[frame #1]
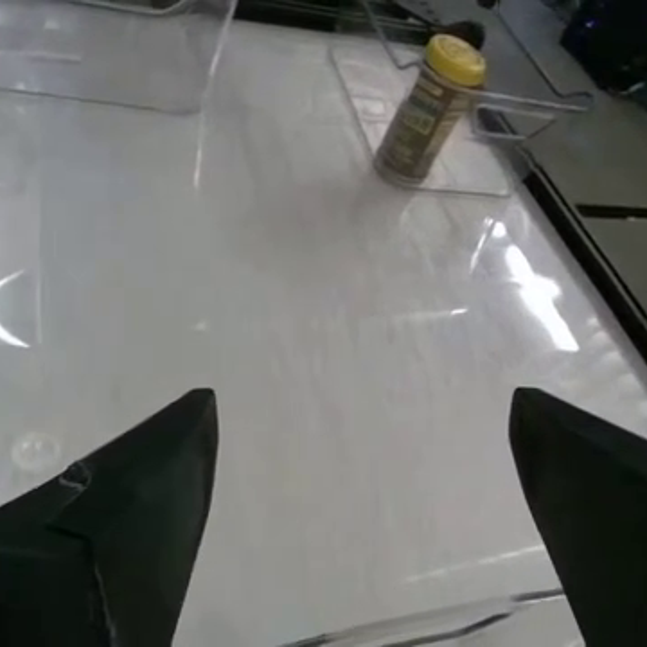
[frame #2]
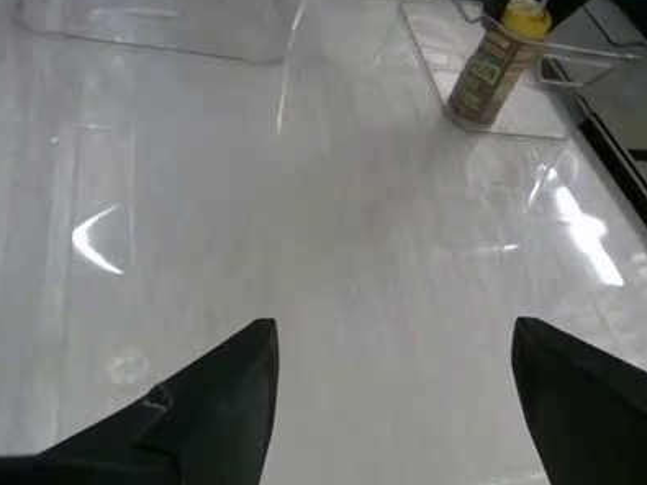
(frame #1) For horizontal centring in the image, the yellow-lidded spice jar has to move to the left.
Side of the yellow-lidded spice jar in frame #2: right.
